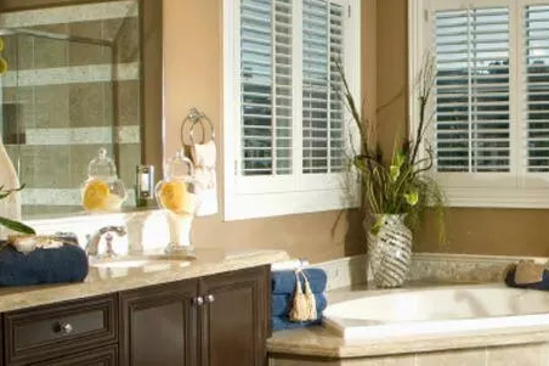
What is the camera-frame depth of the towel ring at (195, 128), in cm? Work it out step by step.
Opposite edges: (193, 106), (193, 144)
Actual size across the line of sight ≈ 13.9 cm
Size in pixels = 144 - 106 = 38 px
Focal length ≈ 1200 px
Depth = focal length × actual size / size in pixels = 1200 × 13.9 / 38 = 438.9 cm
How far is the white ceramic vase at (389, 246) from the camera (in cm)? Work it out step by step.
Opposite edges: (389, 213), (389, 288)
Actual size across the line of sight ≈ 33.6 cm
Size in pixels = 288 - 213 = 75 px
Depth = focal length × actual size / size in pixels = 1200 × 33.6 / 75 = 537.6 cm
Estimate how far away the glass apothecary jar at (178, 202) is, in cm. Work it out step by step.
Opposite edges: (179, 150), (183, 254)
Actual size across the line of sight ≈ 34.1 cm
Size in pixels = √((183 - 179)² + (254 - 150)²) = 104 px
Depth = focal length × actual size / size in pixels = 1200 × 34.1 / 104 = 393.5 cm
